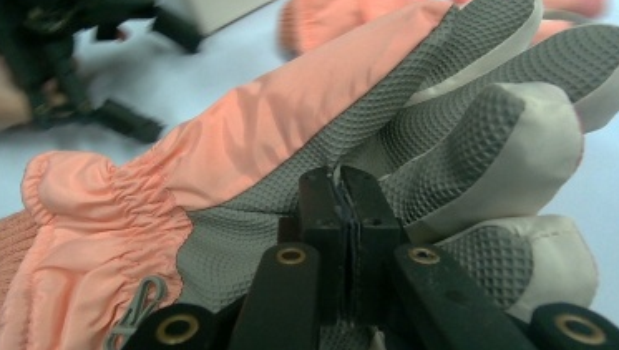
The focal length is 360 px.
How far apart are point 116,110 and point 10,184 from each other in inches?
4.24

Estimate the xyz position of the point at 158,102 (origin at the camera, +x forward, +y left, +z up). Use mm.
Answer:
(276, 117, 56)

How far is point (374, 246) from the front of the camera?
0.077 metres

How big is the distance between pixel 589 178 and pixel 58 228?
27.5 cm

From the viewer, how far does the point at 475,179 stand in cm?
7.9

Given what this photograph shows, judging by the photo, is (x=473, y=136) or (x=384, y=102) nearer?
(x=473, y=136)

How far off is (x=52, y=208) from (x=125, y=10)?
0.526ft

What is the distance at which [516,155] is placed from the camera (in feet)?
0.236

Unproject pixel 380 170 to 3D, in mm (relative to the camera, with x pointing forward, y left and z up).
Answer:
(127, -25, 2)

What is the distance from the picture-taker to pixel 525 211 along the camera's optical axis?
0.082 m

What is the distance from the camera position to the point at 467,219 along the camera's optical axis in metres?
0.086

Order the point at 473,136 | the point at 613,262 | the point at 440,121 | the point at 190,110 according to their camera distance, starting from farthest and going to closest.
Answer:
the point at 190,110, the point at 613,262, the point at 440,121, the point at 473,136

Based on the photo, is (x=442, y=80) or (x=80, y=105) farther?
(x=80, y=105)

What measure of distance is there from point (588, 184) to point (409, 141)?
0.141 meters

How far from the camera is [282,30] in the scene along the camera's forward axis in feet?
0.864

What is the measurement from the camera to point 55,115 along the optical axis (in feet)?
0.709

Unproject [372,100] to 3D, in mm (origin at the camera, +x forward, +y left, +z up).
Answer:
(109, -19, 22)

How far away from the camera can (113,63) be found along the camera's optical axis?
12.12 inches

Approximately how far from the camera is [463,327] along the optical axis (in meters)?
0.052

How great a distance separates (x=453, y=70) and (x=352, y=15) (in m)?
0.149

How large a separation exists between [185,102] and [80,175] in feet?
0.384

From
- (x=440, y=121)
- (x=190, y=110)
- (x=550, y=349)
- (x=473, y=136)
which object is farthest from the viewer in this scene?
(x=190, y=110)

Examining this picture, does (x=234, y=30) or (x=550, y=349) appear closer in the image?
(x=550, y=349)
